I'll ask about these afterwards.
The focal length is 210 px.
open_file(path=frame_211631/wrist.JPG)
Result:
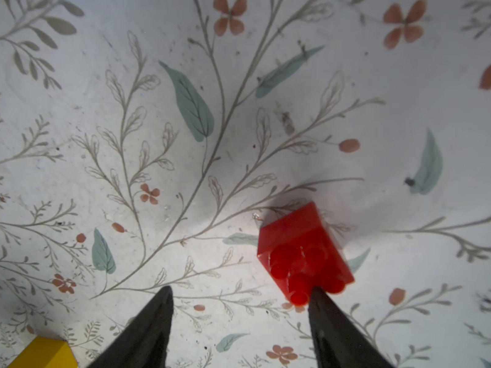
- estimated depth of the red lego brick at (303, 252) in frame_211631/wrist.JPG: 87 mm
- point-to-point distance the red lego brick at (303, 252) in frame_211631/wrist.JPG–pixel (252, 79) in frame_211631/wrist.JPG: 71 mm
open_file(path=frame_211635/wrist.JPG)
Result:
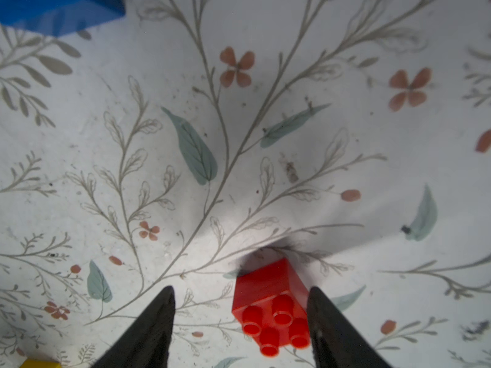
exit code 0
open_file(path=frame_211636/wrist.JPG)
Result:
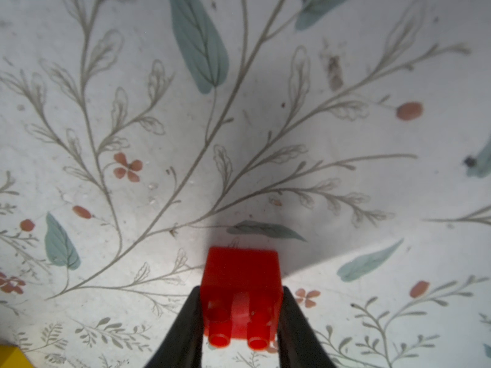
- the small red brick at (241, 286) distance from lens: 82 mm
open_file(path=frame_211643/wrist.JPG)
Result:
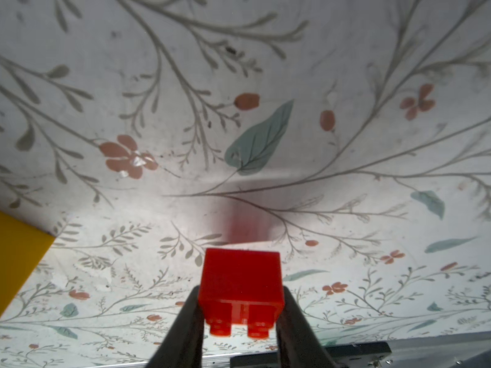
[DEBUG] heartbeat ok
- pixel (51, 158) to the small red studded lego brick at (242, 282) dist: 85 mm
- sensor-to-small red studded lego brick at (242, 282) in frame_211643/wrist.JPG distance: 84 mm
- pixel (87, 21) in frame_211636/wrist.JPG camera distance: 60 mm
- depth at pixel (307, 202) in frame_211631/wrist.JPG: 102 mm
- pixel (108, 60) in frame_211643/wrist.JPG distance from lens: 60 mm
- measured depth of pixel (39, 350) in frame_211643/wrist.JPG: 188 mm
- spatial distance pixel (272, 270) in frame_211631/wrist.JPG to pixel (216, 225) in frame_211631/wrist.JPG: 38 mm
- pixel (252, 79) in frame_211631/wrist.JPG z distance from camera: 86 mm
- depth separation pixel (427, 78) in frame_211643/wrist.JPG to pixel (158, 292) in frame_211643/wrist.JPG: 71 mm
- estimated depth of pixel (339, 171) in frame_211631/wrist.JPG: 94 mm
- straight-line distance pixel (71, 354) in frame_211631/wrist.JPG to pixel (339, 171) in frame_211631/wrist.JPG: 262 mm
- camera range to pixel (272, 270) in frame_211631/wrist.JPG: 93 mm
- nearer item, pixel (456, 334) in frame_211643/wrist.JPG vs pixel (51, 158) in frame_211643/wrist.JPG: pixel (51, 158) in frame_211643/wrist.JPG
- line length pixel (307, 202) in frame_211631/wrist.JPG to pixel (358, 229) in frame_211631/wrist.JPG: 28 mm
